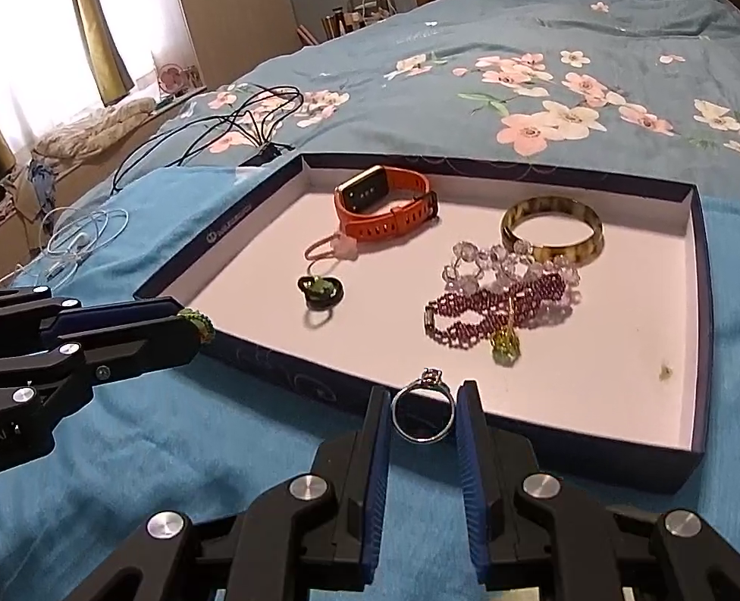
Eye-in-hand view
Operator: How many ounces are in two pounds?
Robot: There are 32 ounces in two pounds.
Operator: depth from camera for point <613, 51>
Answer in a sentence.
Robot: The estimated depth of point <613, 51> from the camera is 0.797 m.
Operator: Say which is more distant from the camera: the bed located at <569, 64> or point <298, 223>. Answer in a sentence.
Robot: Of the bed located at <569, 64> and point <298, 223>, the more remote from the camera is the bed located at <569, 64>.
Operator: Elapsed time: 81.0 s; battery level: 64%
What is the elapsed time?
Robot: 81.0 s
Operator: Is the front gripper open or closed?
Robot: Nearly closed, holding a ring
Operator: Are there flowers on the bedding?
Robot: Yes, the bedding has a floral pattern.
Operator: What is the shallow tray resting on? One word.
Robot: Bed
